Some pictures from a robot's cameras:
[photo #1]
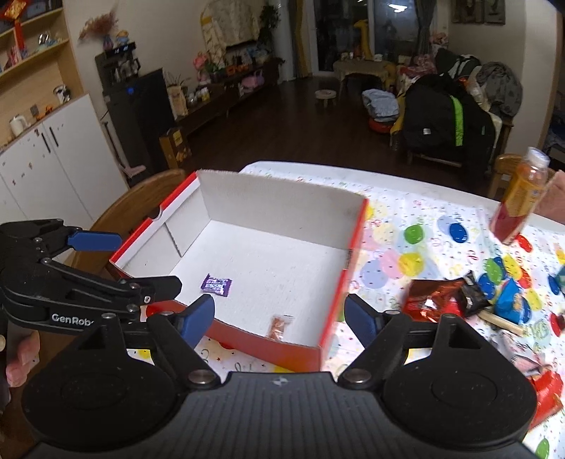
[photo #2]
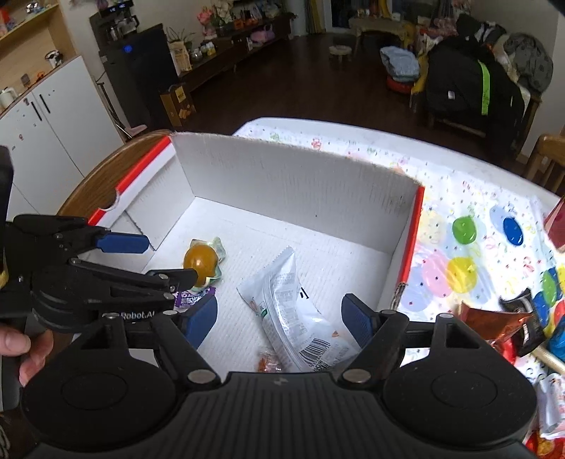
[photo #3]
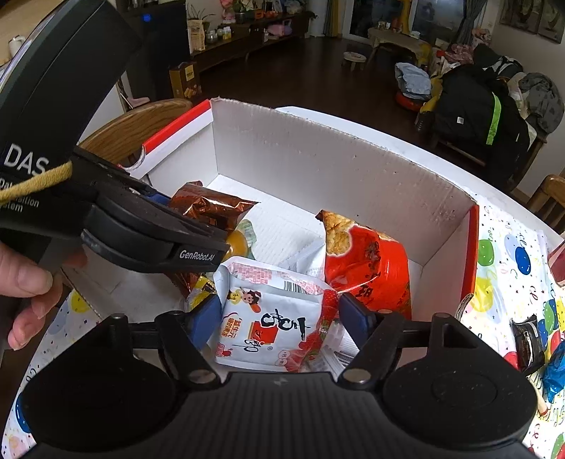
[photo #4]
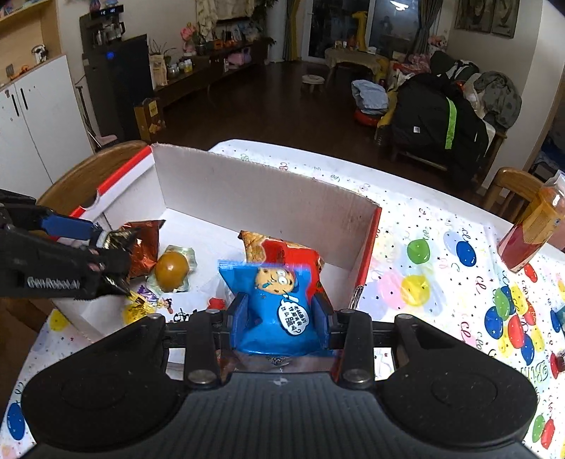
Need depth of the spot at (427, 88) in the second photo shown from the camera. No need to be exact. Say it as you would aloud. Four feet.
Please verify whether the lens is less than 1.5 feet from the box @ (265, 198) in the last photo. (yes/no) Yes.
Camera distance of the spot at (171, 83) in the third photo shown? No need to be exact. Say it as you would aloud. Six feet.
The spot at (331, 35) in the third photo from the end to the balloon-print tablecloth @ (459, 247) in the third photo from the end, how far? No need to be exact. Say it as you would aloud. Fifteen feet.
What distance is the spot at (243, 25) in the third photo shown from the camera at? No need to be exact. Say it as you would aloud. Seven feet.
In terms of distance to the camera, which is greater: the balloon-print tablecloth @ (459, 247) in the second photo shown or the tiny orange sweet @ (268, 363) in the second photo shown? The balloon-print tablecloth.
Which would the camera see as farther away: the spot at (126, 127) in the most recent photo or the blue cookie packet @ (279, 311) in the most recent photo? The spot at (126, 127) in the most recent photo.
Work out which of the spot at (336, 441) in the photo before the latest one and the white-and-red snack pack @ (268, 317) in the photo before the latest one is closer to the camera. The spot at (336, 441) in the photo before the latest one.
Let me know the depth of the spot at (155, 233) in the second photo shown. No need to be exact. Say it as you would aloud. One foot.
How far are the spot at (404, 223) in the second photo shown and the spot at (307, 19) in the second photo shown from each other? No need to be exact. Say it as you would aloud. Sixteen feet.
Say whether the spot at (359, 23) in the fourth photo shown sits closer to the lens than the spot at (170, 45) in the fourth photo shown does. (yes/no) No.
